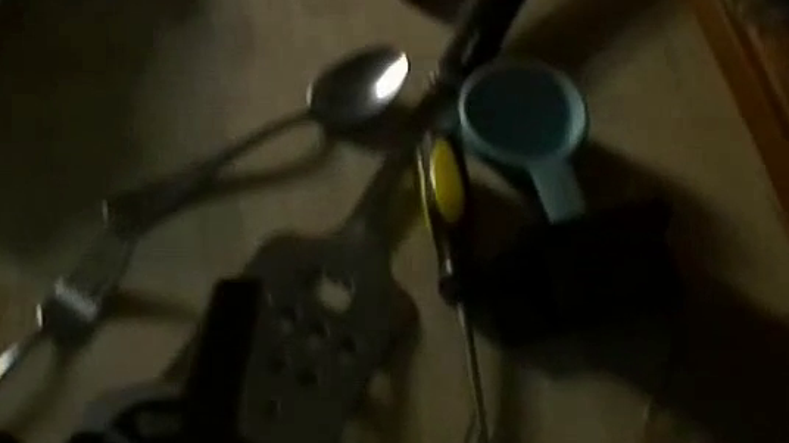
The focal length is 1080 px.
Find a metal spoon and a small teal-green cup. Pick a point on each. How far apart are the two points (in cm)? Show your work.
Metal spoon: at (361, 89), depth: about 63.5 cm
Small teal-green cup: at (520, 112), depth: about 59.6 cm
Gap across the image: about 8.9 cm
Depth gap = 63.5 - 59.6 = 3.9 cm
Total distance = sqrt(gap across the image^2 + depth gap^2) = sqrt(8.9^2 + 3.9^2) = 9.7 cm
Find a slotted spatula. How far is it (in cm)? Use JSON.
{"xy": [364, 253], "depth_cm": 57.9}
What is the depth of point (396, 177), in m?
0.606
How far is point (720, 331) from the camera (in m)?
0.566
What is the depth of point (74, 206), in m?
0.585
